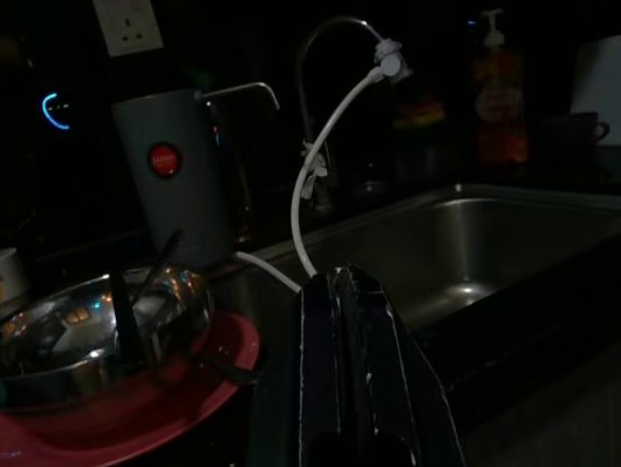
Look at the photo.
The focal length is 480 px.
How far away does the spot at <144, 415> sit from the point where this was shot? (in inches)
The depth is 12.3 inches.

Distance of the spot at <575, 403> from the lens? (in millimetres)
It's 422 millimetres away.

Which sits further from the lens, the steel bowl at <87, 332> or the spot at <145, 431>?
The steel bowl at <87, 332> is further.

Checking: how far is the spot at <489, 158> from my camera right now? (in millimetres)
Maybe 896 millimetres.

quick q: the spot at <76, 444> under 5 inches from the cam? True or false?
False

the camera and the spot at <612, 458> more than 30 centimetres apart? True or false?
True

